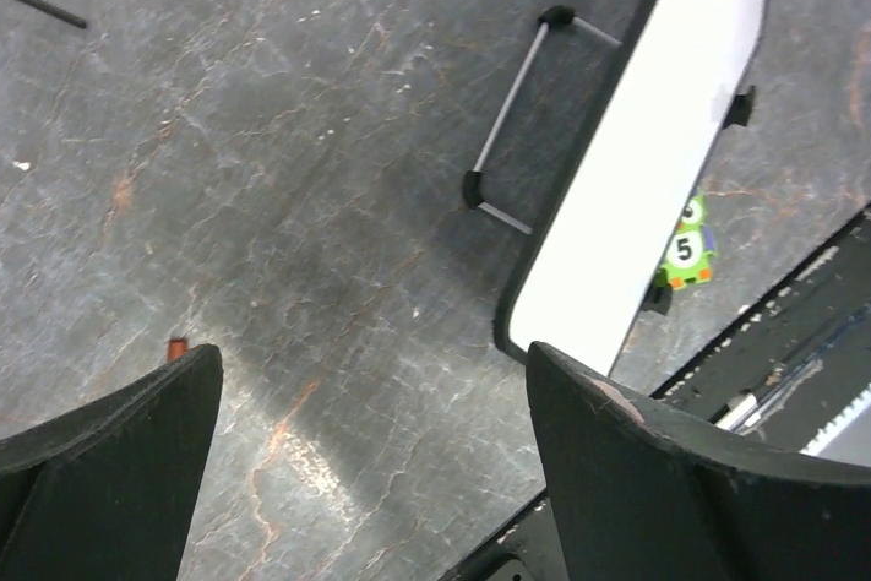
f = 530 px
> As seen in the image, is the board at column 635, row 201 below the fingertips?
No
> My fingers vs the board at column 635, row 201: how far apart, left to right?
13.6cm right
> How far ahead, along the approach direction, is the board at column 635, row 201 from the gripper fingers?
Around 12.7cm
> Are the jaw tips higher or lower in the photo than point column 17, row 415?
Higher
